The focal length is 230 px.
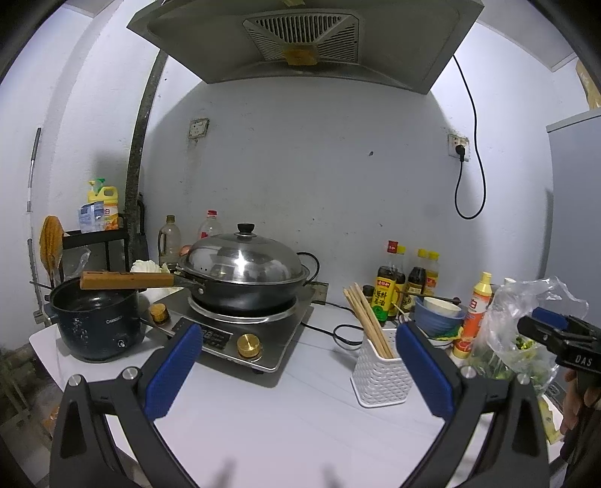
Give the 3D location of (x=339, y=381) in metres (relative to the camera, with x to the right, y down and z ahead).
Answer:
(0.085, 0.253, 0.412)

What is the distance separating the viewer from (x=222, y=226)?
848mm

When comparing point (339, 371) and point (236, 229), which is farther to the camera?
point (236, 229)

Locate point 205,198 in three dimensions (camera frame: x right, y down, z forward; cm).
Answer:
(-36.4, -22.9, 84.5)

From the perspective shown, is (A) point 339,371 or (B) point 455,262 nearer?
(A) point 339,371

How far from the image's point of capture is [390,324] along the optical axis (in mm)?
683

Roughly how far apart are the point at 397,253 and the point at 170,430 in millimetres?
729

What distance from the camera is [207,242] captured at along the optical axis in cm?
49.3

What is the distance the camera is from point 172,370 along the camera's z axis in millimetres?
76

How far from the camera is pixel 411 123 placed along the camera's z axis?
2.112 ft

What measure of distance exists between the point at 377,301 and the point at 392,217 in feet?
0.929

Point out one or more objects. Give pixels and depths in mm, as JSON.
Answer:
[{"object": "holder", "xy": [379, 375], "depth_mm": 320}]

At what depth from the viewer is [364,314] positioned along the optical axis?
0.399m

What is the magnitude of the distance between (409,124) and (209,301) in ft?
2.710

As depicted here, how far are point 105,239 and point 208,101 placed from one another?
716mm

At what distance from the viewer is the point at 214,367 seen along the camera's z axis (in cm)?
40.9

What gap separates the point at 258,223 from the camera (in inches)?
32.23

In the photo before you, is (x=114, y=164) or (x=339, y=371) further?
(x=114, y=164)
